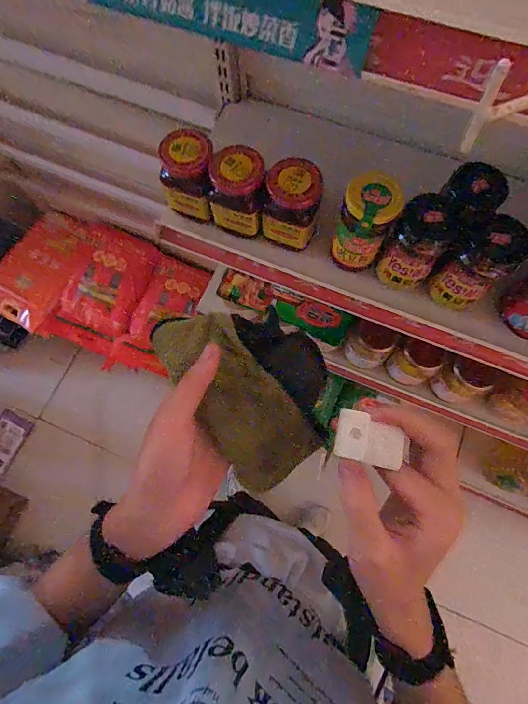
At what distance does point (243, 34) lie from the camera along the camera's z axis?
0.769 feet

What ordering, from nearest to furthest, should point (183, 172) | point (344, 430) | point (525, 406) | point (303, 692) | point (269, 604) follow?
point (344, 430), point (303, 692), point (269, 604), point (183, 172), point (525, 406)

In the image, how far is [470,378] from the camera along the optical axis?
70.4cm

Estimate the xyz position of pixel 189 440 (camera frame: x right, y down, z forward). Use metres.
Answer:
(-0.049, 0.059, 0.243)

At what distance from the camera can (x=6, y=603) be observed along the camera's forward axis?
0.966 feet

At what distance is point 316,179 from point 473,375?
1.619 ft

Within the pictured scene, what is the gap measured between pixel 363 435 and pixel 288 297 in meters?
0.523

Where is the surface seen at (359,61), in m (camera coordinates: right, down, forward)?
(0.058, -0.178, 0.223)

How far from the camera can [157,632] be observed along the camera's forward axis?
11.92 inches

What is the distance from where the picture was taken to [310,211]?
46.5cm

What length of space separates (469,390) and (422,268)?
1.261 feet

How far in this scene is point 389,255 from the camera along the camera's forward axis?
1.527 ft

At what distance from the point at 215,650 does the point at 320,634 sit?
13.4cm

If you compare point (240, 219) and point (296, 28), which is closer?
point (296, 28)

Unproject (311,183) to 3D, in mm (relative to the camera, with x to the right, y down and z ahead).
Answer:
(58, -207, 448)

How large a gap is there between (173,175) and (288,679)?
55.2 centimetres

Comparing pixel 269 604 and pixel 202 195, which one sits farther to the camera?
pixel 202 195

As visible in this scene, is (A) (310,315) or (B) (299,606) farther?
(A) (310,315)

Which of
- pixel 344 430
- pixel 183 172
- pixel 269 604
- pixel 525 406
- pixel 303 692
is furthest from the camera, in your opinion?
pixel 525 406

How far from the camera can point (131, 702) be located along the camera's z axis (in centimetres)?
24.1

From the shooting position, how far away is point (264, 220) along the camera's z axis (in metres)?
0.490

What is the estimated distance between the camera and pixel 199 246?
605 millimetres

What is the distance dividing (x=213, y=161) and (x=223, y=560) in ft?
1.612
